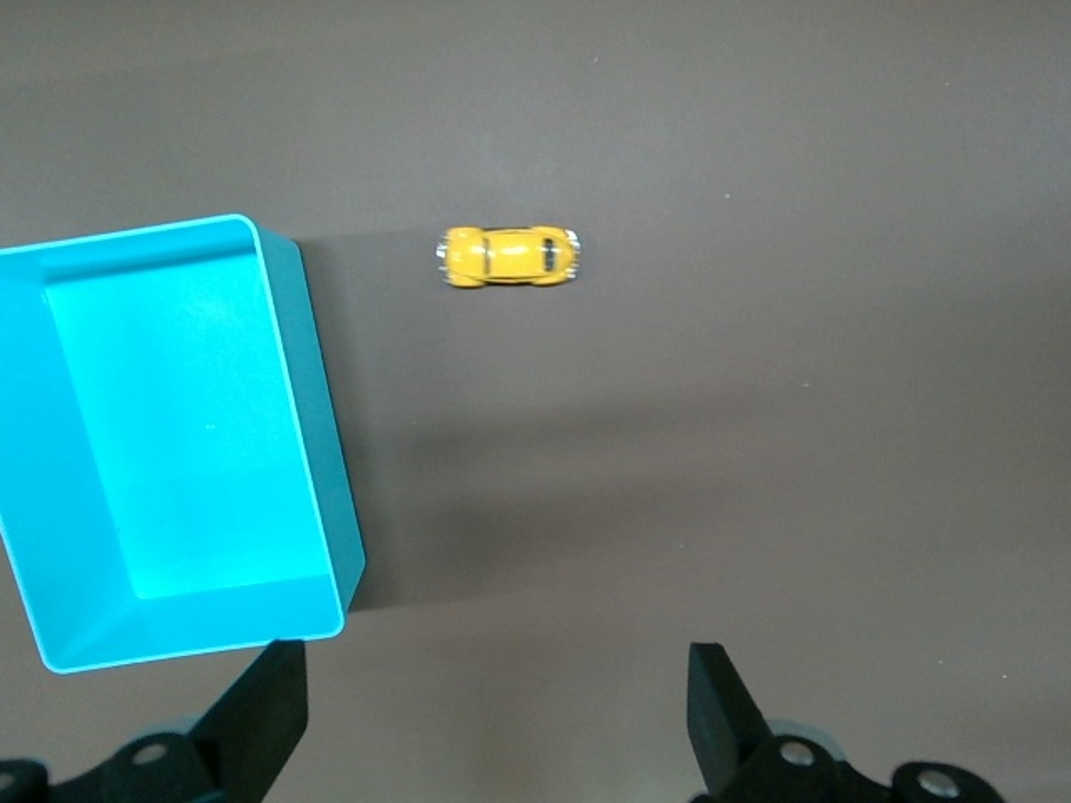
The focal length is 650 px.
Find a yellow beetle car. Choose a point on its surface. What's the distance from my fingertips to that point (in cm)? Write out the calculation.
Where the fingertips would meet: pixel (499, 653), depth: about 16.4 cm
Yellow beetle car: pixel (541, 255), depth: about 53.0 cm
Forward = object depth - fingertip depth = 53.0 - 16.4 = 36.6 cm
Right of the fingertips: about 1.1 cm
Down from the fingertips: about -18.8 cm
Straight-line distance = sqrt(forward^2 + right^2 + down^2) = sqrt(36.6^2 + 1.1^2 + (-18.8)^2) = 41.2 cm
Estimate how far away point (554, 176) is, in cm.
52.8
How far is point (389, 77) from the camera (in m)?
0.513
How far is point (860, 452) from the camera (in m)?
0.571
